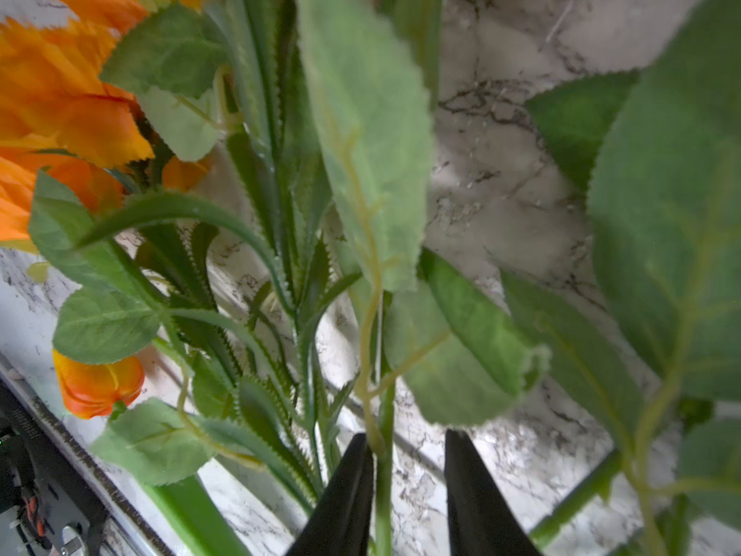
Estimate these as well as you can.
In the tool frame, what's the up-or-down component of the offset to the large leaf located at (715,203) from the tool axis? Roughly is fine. About 8 centimetres up.
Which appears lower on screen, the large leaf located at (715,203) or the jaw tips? In the picture, the jaw tips appear lower than the large leaf located at (715,203).
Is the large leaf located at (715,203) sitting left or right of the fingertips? Right, judging by the image.
